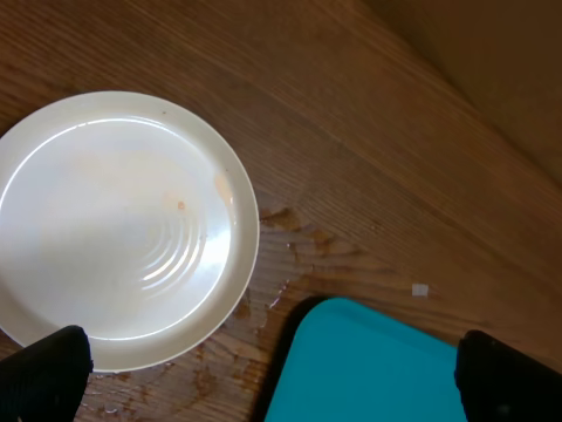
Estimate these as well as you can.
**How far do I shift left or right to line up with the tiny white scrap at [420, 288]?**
Around 16.5 cm right.

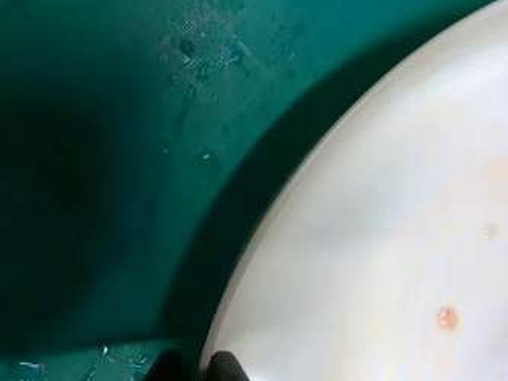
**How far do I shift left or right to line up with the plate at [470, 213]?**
Around 6.4 cm right.

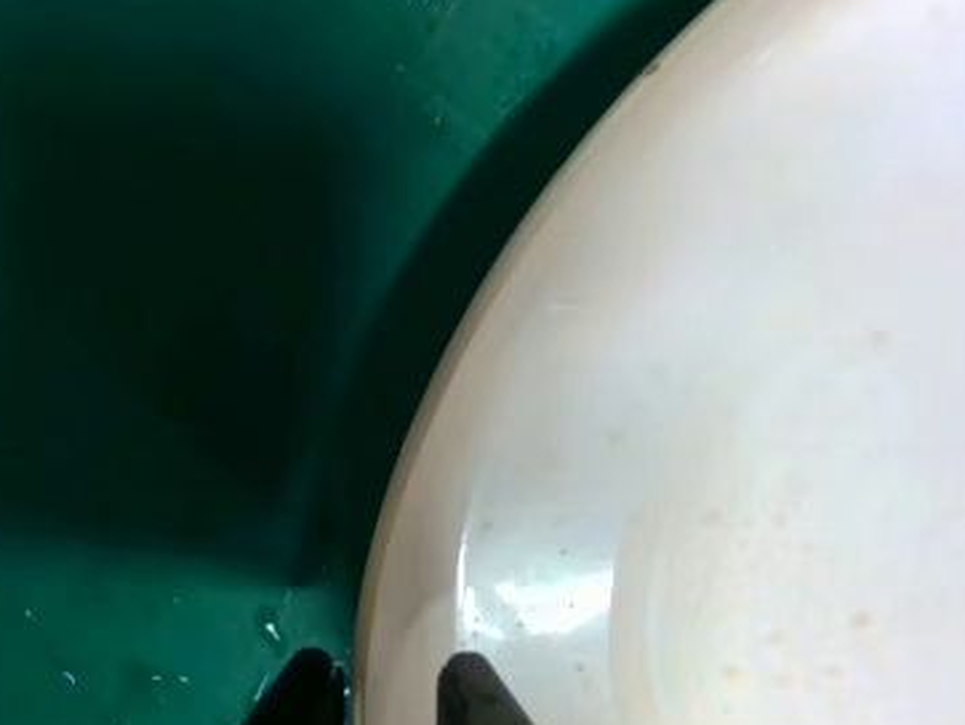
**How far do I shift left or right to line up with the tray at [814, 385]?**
Around 5.2 cm right.

